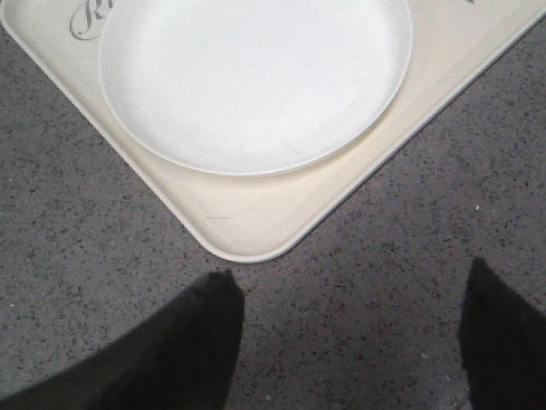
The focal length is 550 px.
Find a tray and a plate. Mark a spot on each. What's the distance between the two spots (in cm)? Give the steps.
Tray: at (247, 219), depth: about 29.5 cm
Plate: at (252, 57), depth: about 33.8 cm
Difference in the image plane: about 9.7 cm
Depth difference = 33.8 - 29.5 = 4.3 cm
Total distance = sqrt(difference in the image plane^2 + depth difference^2) = sqrt(9.7^2 + 4.3^2) = 10.6 cm
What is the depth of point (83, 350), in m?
0.27
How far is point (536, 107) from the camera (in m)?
0.32
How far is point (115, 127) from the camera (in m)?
0.32
